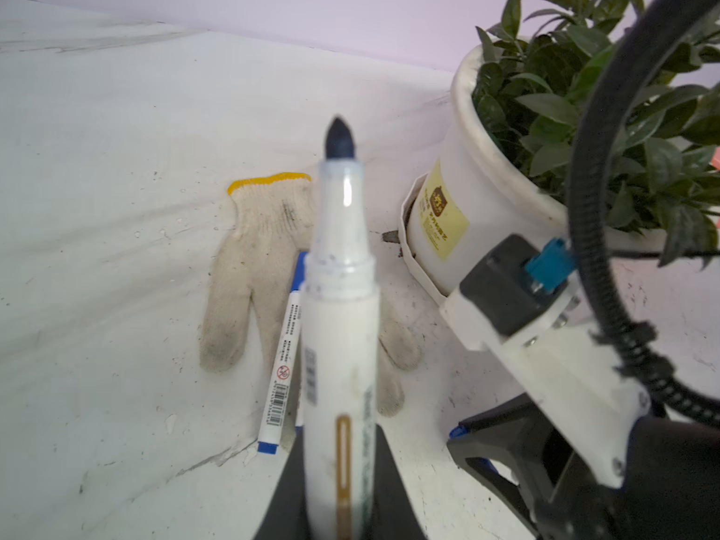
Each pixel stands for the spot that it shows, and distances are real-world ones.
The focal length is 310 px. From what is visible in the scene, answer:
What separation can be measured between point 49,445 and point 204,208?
0.183 meters

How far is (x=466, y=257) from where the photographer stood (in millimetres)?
233

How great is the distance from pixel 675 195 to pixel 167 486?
0.292 m

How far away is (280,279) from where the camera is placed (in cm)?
25.4

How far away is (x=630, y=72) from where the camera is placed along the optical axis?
65 mm

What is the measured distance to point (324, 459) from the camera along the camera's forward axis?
5.5 cm

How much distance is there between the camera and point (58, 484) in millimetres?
176

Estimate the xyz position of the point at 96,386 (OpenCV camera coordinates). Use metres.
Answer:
(-0.175, 0.072, 0.200)

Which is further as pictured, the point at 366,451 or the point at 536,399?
the point at 536,399

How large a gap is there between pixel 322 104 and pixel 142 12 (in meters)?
0.236

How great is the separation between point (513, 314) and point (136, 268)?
0.260 meters

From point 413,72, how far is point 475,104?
0.291 metres

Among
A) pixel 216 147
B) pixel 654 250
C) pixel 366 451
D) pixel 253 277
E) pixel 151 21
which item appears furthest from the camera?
pixel 151 21

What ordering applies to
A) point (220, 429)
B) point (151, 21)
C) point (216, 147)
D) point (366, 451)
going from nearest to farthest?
1. point (366, 451)
2. point (220, 429)
3. point (216, 147)
4. point (151, 21)

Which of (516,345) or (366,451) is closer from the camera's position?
(366,451)

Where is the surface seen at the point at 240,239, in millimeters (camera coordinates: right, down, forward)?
(-102, -24, 261)

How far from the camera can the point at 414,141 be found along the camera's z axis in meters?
0.374

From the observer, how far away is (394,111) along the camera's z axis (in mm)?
388

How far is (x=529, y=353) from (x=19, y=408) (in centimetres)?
28.9

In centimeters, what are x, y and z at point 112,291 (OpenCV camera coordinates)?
(-18.6, 1.5, 22.6)

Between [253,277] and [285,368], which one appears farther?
[253,277]

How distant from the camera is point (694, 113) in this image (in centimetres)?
15.4

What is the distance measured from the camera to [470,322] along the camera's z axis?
148mm
